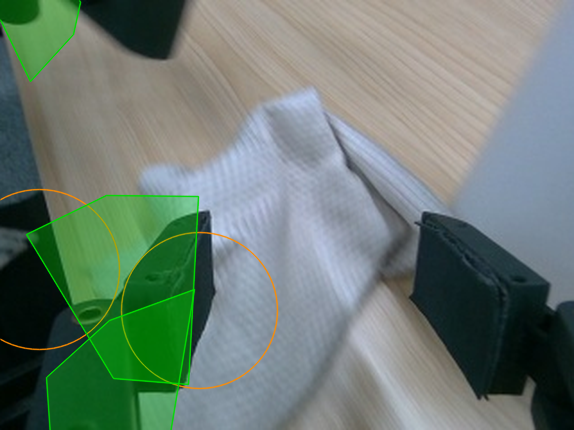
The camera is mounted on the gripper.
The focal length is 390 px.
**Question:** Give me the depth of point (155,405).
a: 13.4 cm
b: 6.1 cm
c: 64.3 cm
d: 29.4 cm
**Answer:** a

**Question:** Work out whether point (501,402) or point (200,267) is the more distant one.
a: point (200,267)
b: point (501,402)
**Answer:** b

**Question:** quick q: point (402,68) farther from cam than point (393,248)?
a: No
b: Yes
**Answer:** b

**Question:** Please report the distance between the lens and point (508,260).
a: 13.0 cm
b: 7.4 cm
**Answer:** b

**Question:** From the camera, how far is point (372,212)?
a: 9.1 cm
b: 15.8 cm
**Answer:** b

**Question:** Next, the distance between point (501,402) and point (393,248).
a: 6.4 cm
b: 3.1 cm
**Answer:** a

